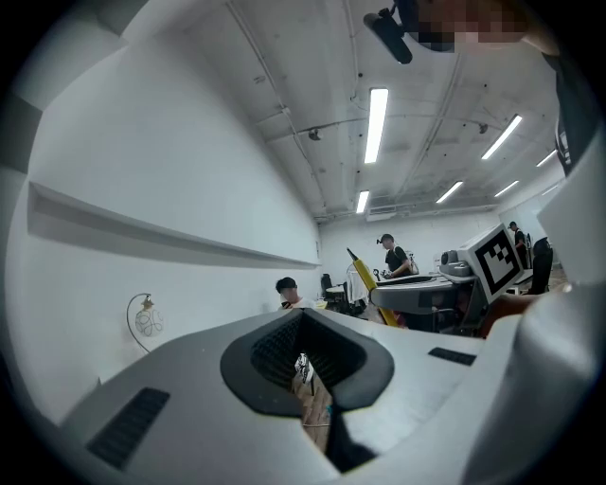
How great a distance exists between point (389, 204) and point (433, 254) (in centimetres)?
257.2

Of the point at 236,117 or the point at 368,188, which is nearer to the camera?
the point at 236,117

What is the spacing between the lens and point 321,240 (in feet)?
17.21

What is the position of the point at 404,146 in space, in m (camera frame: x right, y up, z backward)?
(2.054, 1.892, -2.182)

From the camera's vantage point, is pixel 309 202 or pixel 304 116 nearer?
pixel 304 116

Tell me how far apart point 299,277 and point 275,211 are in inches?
61.31

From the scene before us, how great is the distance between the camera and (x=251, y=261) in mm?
1463

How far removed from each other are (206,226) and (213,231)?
0.06 m

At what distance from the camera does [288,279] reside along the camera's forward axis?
4.958ft

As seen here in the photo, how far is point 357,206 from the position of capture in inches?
142.76

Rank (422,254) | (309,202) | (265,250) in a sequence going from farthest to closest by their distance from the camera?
(422,254) > (309,202) > (265,250)

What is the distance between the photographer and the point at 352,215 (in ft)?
16.80

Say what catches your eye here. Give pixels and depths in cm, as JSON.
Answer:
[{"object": "knife", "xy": [365, 278], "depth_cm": 18.4}]

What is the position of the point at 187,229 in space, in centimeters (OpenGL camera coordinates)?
(-62.8, 6.1, -66.0)

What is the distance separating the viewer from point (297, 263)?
2.91 metres

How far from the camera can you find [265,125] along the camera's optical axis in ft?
5.17

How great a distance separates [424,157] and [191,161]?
4.08 meters

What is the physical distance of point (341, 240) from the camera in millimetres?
5083
